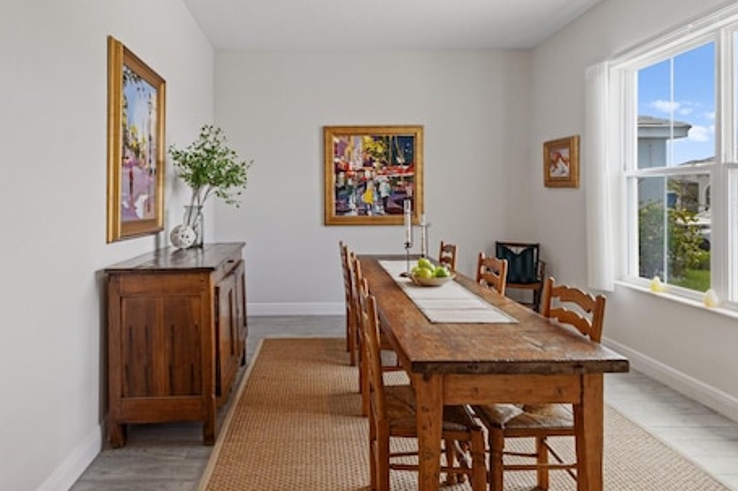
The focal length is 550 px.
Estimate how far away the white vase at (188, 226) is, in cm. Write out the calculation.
Endpoints: (187, 205), (187, 248)
Physical size ≈ 31.3 cm
Apparent size = 248 − 205 = 43 px
Distance = focal length × physical size / apparent size = 550 × 31.3 / 43 = 400.3 cm
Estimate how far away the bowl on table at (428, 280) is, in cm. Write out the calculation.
Endpoints: (409, 278), (453, 279)
Physical size ≈ 23.5 cm
Apparent size = √((453 − 409)² + (279 − 278)²) = 44 px
Distance = focal length × physical size / apparent size = 550 × 23.5 / 44 = 293.8 cm
